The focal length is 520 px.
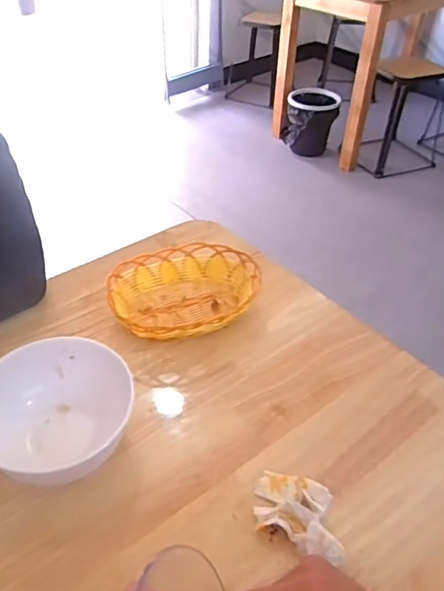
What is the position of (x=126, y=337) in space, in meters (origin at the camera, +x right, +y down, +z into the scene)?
(-0.117, 0.051, 0.632)

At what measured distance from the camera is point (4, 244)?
2.069ft

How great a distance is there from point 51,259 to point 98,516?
1585mm

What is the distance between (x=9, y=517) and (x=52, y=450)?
0.222ft

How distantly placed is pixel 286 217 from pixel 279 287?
5.411 feet

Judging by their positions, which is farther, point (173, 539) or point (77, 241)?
point (77, 241)

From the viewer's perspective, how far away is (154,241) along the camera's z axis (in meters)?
0.798

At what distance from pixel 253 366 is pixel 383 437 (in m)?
0.154

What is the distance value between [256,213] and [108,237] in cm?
66.4

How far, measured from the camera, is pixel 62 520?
459 millimetres

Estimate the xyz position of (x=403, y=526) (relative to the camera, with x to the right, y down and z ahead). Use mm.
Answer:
(162, 207, 480)

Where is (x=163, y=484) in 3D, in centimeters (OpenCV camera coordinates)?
(-5.5, 17.8, 48.9)

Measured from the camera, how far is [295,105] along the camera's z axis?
108.97 inches

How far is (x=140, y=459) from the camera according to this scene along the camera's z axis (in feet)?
1.671

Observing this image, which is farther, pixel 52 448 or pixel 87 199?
pixel 87 199

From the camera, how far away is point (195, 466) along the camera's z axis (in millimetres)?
501

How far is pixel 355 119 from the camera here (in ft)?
8.543

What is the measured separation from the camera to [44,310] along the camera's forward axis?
65.9cm

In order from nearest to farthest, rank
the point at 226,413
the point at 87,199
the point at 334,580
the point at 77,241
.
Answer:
the point at 334,580
the point at 226,413
the point at 77,241
the point at 87,199

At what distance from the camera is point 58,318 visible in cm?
64.7

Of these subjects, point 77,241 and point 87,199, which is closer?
point 77,241

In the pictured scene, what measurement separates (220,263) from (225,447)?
0.859 feet

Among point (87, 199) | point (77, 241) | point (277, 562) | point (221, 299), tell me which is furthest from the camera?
point (87, 199)
